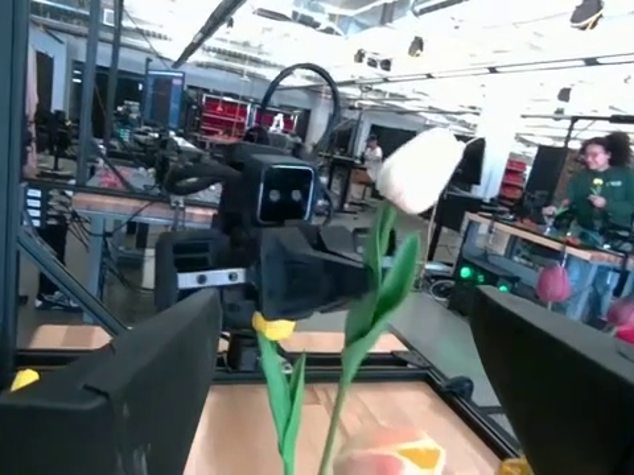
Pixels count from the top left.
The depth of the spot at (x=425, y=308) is 387 centimeters.
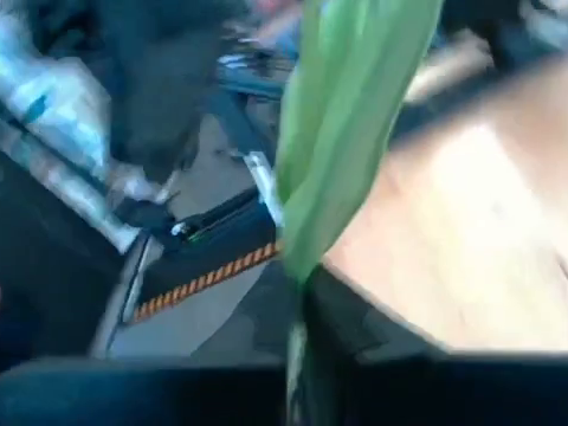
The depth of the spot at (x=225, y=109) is 55 centimeters.
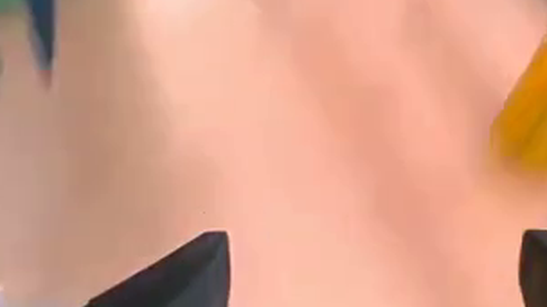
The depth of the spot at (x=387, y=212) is 37 centimeters.
